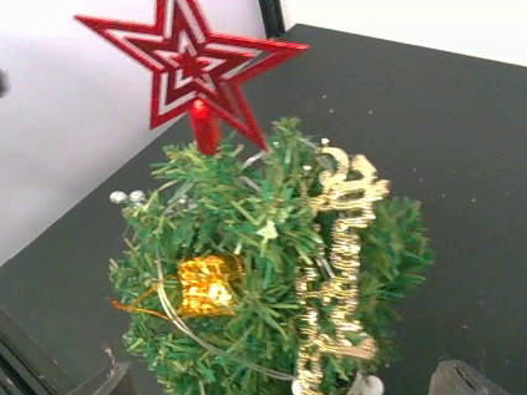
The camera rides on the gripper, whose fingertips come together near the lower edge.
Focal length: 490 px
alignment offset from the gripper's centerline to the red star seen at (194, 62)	3.4 centimetres to the left, 4.4 centimetres up.
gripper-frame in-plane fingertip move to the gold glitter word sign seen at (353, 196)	3.4 centimetres to the right, 2.3 centimetres down.
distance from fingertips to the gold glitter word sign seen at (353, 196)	15.6 centimetres.
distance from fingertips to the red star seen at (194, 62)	13.5 centimetres.
